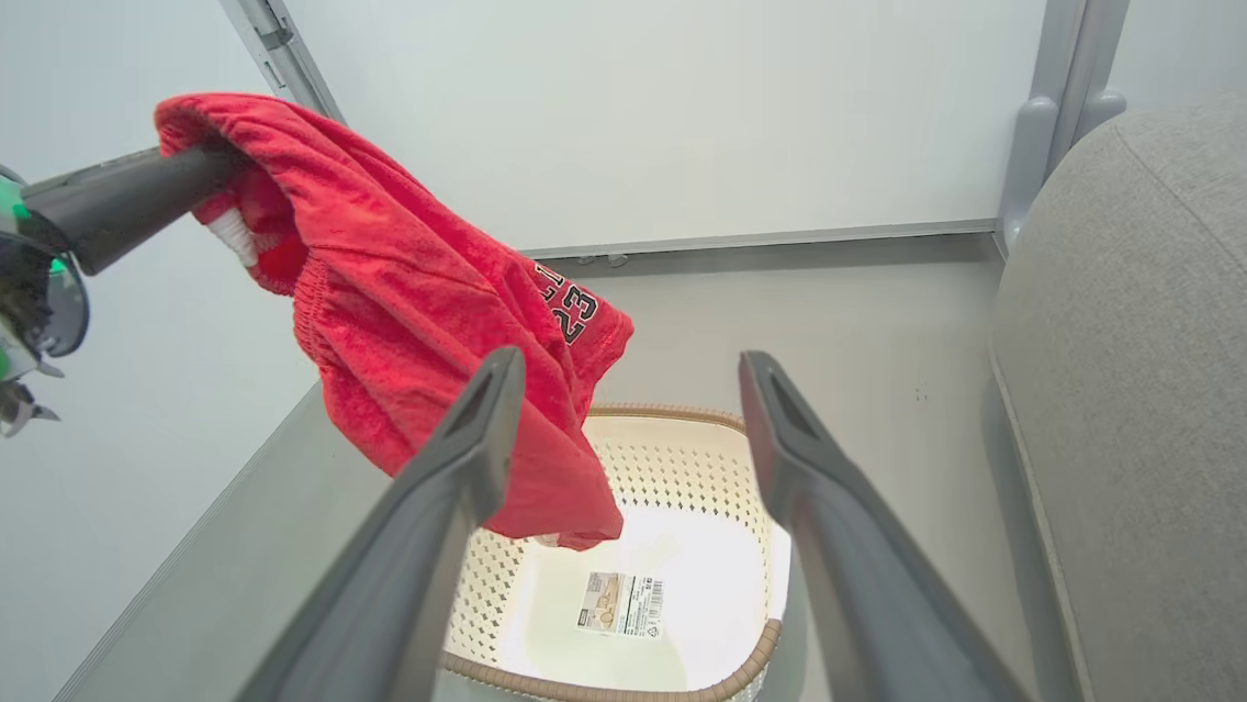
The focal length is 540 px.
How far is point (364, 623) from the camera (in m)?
0.06
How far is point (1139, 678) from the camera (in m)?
0.24
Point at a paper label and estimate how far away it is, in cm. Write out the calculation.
Location: (624, 600)
Edge pixels: (583, 601), (661, 608)
Apparent span = √((661 - 583)² + (608 - 601)²) = 78 px
Actual span ≈ 7.7 cm
Distance = focal length · actual span / apparent span = 540 · 7.7 / 78 = 53.3 cm
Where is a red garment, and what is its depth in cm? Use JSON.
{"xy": [418, 296], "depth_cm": 18.2}
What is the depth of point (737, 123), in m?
0.71
